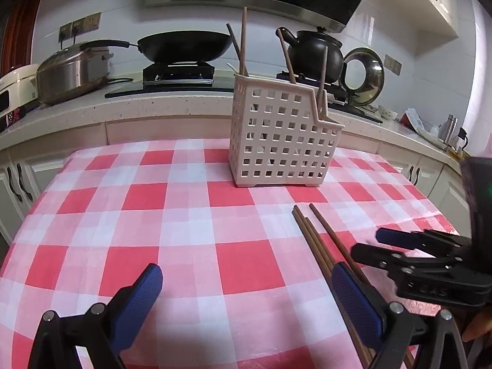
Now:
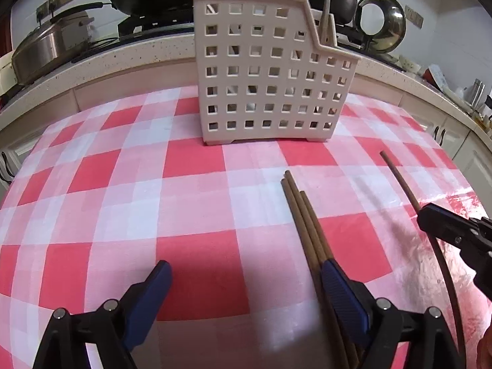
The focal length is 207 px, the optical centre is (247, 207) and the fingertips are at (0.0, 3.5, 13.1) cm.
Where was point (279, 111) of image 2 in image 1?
[289, 165]
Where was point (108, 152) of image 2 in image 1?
[155, 183]
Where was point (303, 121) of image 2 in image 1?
[303, 172]
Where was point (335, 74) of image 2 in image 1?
[327, 139]
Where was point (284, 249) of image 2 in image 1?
[300, 251]
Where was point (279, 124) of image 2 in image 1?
[288, 174]
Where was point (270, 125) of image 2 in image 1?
[282, 174]
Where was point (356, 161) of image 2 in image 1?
[340, 199]
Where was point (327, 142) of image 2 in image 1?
[319, 187]
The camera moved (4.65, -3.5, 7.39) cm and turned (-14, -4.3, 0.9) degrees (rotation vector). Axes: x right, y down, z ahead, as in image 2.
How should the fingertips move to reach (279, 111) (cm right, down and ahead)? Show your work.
Same point in image 1: (289, 165)
Lens distortion: small
Without the rotation = (289, 165) rotated by (14, 4.3, -0.9) degrees = (309, 106)
Shift in x = 309 - 279 = 30 px
Pixels from centre = 309 - 247 = 62 px
Depth = (focal length · move right - pixels from centre · move ahead) / shift = (207 · 4.65 - 62 · 7.39) / 30 = (962.55 - 458.18) / 30 = 504.37 / 30 = 16.8 cm
Right of the camera ≈ 2.8 cm
Down from the camera ≈ -8.6 cm
From the fingertips = (right, down, depth) - fingertips = (2.8, -8.6, 16.8) - (0.0, 3.5, 13.1) = (2.8, -12.1, 3.7) cm
Would the fingertips close on that exact spot? no
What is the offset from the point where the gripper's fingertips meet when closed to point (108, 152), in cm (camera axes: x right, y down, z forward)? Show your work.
Same point in image 1: (155, 183)
Lens distortion: too large to triangulate
Estimated depth ≈ 18.8 cm
Right of the camera ≈ -15.7 cm
Down from the camera ≈ -6.3 cm
From the fingertips = (right, down, depth) - fingertips = (-15.7, -6.3, 18.8) - (0.0, 3.5, 13.1) = (-15.7, -9.8, 5.7) cm
Would the fingertips close on that exact spot? no
